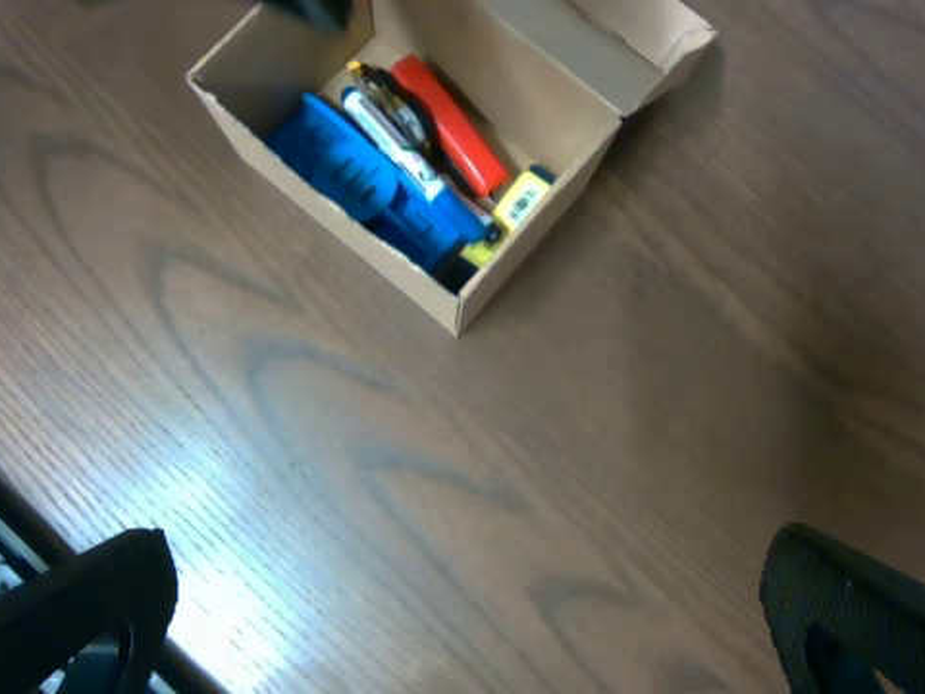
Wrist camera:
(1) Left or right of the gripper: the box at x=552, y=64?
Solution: Right
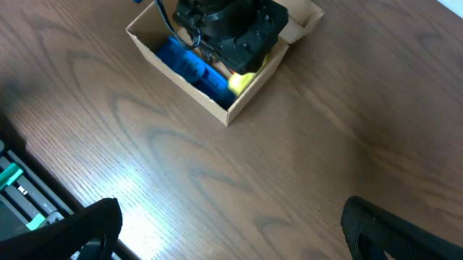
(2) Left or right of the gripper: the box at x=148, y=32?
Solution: Left
